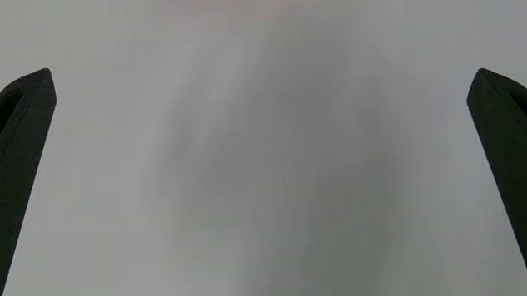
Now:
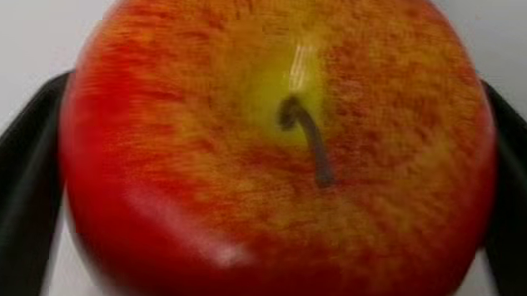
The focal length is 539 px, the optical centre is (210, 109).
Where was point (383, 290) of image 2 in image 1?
out of view
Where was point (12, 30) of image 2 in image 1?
out of view
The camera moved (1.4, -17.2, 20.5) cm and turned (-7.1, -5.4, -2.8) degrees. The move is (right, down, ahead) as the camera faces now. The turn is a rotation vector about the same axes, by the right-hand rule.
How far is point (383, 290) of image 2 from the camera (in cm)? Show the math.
In image 1: out of view, so can't triangulate
Depth ≈ 7.4 cm
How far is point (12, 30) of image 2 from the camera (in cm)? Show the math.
In image 1: out of view, so can't triangulate
Depth ≈ 16.9 cm
